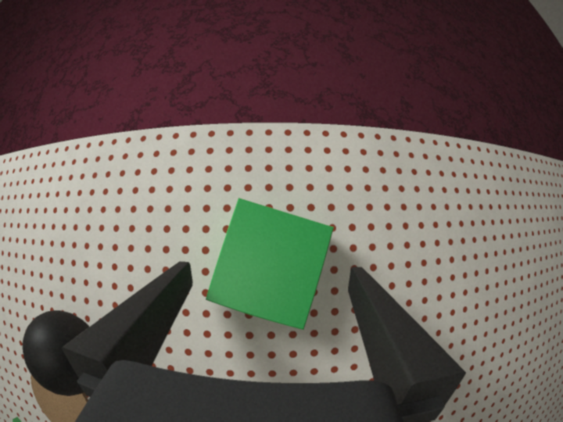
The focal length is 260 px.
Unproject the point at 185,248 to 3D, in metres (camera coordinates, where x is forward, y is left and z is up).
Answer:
(0.183, 0.070, -0.027)

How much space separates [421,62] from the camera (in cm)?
121.4

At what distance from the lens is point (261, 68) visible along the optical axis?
1.130 metres

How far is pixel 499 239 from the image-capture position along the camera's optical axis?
197 millimetres

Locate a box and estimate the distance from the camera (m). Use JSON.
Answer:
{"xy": [270, 264], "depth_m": 0.153}

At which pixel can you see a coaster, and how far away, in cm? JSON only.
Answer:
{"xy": [60, 402], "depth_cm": 13.9}

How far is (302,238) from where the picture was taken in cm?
15.8

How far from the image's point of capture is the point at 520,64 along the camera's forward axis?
1.368 meters

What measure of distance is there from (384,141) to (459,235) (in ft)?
0.352

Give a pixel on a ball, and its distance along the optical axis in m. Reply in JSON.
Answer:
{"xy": [50, 352], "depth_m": 0.104}

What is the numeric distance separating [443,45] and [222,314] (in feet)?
6.433

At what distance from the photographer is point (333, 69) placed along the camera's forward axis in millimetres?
1152

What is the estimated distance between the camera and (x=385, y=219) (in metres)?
0.195

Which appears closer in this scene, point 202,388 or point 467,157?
point 202,388

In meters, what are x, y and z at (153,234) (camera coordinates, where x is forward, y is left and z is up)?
(0.183, 0.097, -0.017)

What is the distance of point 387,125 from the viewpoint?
3.613 feet

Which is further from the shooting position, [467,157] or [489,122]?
[489,122]

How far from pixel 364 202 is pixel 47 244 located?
0.931ft

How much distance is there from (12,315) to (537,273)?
1.878 ft
